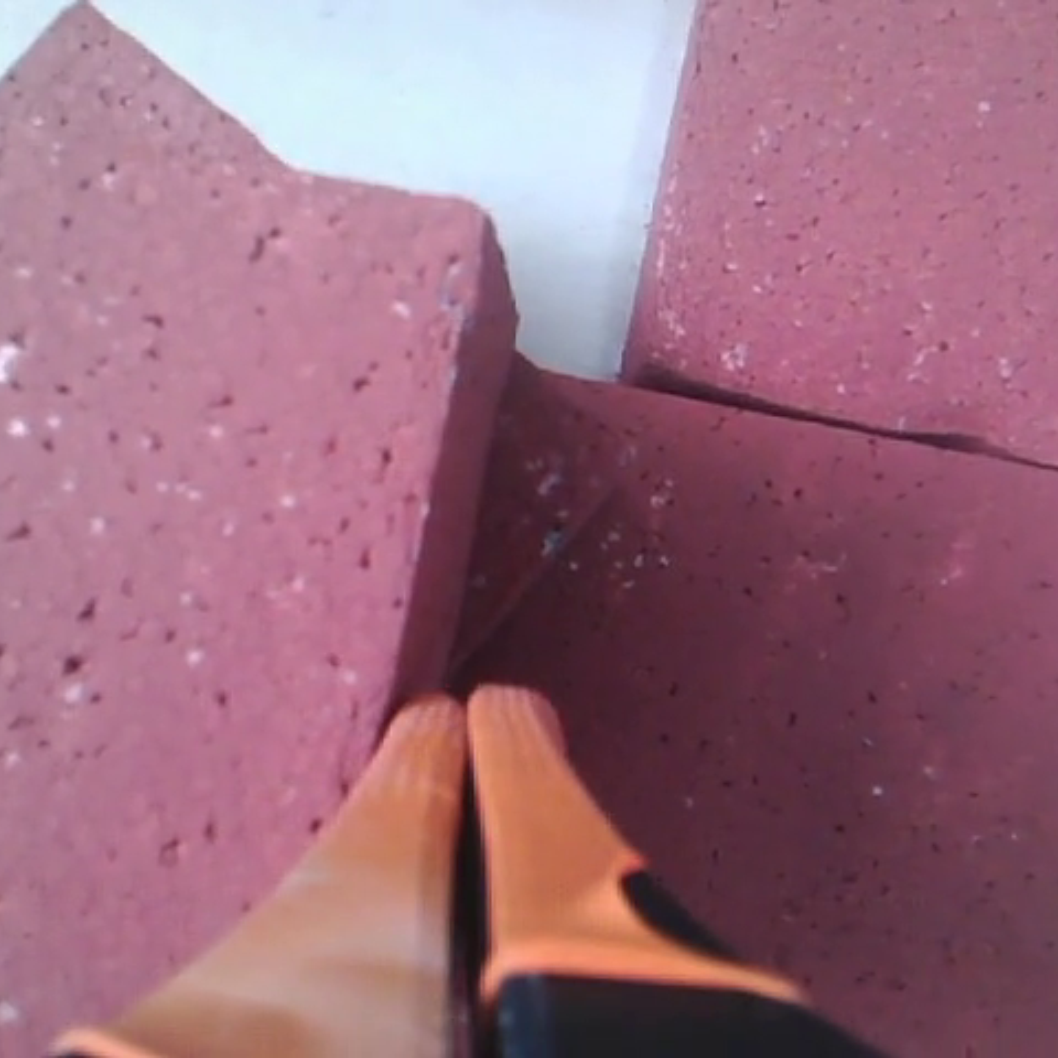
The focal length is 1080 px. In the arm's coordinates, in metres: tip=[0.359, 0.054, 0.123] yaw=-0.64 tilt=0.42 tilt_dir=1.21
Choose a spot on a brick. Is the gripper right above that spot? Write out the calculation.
Brick: pixel (135, 424)
Spot straight below the gripper: (525, 666)
Offset right in the picture: about -0.040 m
Offset up in the picture: about 0.037 m
Picture right, in the arm's axes = (cos(yaw), sin(yaw)) = (cos(-0.64), sin(-0.64)) = (0.802, -0.597)
Picture up, in the arm's axes = (-sin(yaw), cos(yaw)) = (0.597, 0.802)
Move = offset right * picture right + offset up * picture up = -0.040 * (0.802, -0.597) + 0.037 * (0.597, 0.802) = (-0.010, 0.054) m
Goal = tip + move = (0.359, 0.054) + (-0.010, 0.054) = (0.349, 0.108) m
Length of the move = sqrt((-0.010)^2 + 0.054^2) = 0.055 m
Lined up (within 0.02 m)? 0.055 >= 0.02, so no
